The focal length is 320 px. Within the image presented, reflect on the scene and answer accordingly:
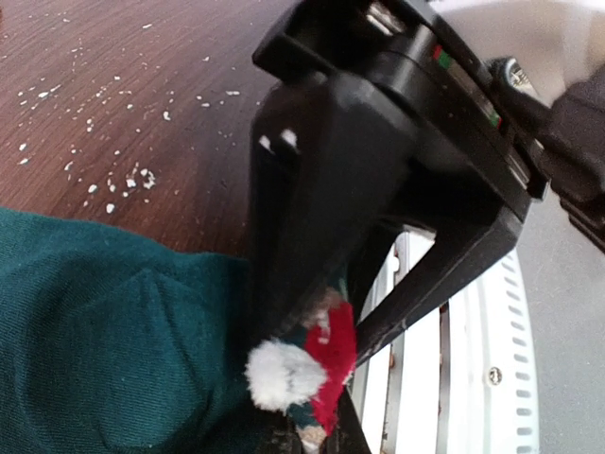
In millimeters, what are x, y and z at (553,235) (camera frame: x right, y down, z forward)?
(249, 0, 262)

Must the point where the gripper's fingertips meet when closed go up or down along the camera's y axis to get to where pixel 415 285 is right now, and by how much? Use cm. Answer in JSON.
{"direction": "up", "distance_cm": 3.8}

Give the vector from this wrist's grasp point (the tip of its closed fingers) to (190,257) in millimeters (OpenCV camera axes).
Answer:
(-41, -45, 7)

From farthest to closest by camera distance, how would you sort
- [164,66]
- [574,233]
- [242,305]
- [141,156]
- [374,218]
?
[574,233] → [164,66] → [141,156] → [242,305] → [374,218]

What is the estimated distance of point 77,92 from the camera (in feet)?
0.41

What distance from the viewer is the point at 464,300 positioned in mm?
159

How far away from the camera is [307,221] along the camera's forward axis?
6.5 cm

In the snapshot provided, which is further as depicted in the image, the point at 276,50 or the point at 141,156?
the point at 141,156

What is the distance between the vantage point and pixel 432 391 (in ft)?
0.41

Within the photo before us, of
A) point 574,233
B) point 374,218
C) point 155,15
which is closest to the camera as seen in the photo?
point 374,218

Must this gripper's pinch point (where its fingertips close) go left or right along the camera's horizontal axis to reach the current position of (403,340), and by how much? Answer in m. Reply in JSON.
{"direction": "right", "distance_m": 0.040}

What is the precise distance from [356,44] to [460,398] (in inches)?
5.84

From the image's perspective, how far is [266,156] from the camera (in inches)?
3.85

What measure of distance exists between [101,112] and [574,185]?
0.18 meters

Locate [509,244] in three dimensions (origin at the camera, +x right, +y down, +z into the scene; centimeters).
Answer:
(5.9, 0.2, 8.3)

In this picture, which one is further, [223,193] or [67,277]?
[223,193]

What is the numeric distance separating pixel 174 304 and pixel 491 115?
0.10m

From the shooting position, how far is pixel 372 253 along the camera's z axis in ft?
0.39

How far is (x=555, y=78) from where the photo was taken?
0.158 ft

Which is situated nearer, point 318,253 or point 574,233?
point 318,253

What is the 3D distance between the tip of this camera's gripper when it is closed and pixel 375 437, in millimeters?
36

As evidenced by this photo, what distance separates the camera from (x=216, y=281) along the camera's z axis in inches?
3.92

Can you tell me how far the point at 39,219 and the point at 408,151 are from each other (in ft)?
0.38

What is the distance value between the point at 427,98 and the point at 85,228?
104 mm

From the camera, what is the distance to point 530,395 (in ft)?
0.47

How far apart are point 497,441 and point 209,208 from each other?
0.586ft

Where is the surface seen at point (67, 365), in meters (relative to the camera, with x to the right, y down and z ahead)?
(-0.067, 0.036, 0.065)
